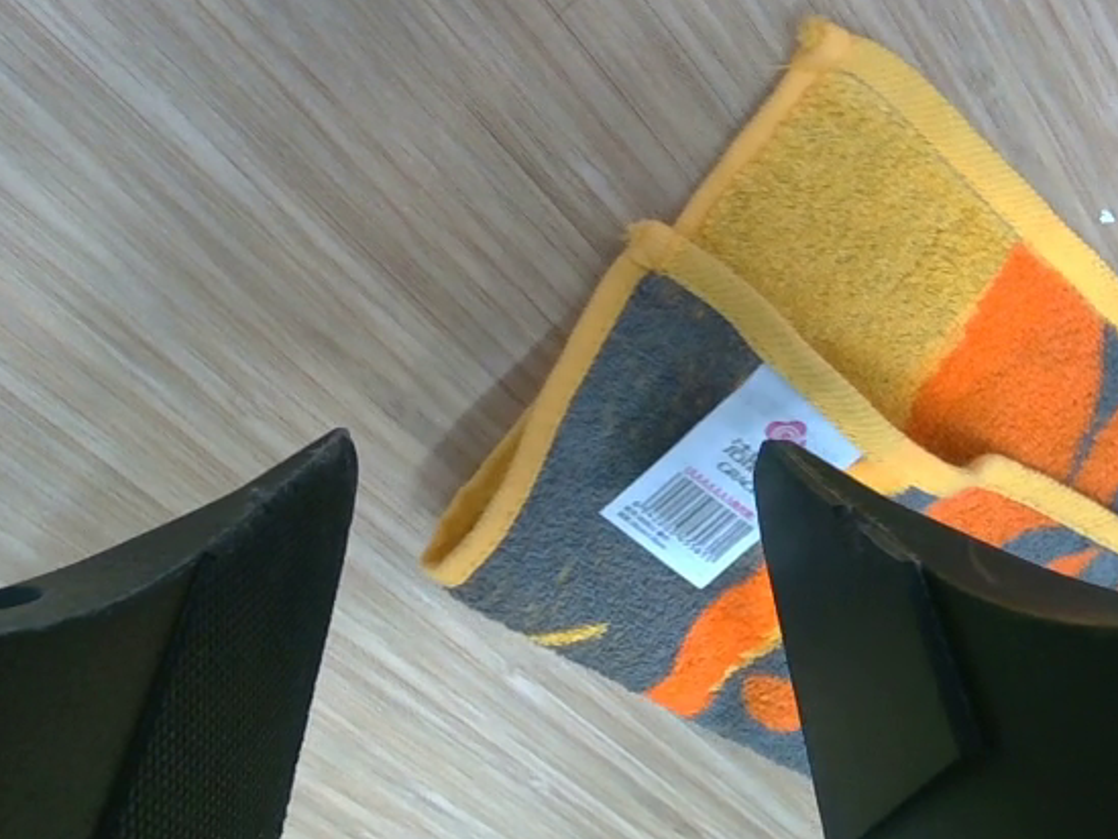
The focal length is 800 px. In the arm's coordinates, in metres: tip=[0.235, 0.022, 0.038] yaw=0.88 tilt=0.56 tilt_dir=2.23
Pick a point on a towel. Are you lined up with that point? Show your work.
Towel: at (866, 294)
Spot straight below the gripper: (547, 407)
Error right in the picture ≈ 0.070 m
Error up in the picture ≈ 0.024 m
Picture right, in the arm's axes = (cos(yaw), sin(yaw)) = (cos(0.88), sin(0.88)) = (0.637, 0.771)
Picture up, in the arm's axes = (-sin(yaw), cos(yaw)) = (-0.771, 0.637)
Move = error right × picture right + error up × picture up = 0.070 × (0.637, 0.771) + 0.024 × (-0.771, 0.637) = (0.026, 0.069) m
Target = tip + move = (0.235, 0.022) + (0.026, 0.069) = (0.261, 0.091) m
Length of the move = √(0.026² + 0.069²) = 0.074 m
Lined up (within 0.02 m)? 0.074 ≥ 0.02, so no
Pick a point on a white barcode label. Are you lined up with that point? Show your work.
White barcode label: at (689, 510)
Spot straight below the gripper: (547, 407)
Error right in the picture ≈ 0.032 m
Error up in the picture ≈ -0.025 m
Picture right, in the arm's axes = (cos(yaw), sin(yaw)) = (cos(0.88), sin(0.88)) = (0.637, 0.771)
Picture up, in the arm's axes = (-sin(yaw), cos(yaw)) = (-0.771, 0.637)
Move = error right × picture right + error up × picture up = 0.032 × (0.637, 0.771) + (-0.025) × (-0.771, 0.637) = (0.040, 0.009) m
Target = tip + move = (0.235, 0.022) + (0.040, 0.009) = (0.275, 0.031) m
Length of the move = √(0.040² + 0.009²) = 0.041 m
Lined up (within 0.02 m)? 0.041 ≥ 0.02, so no
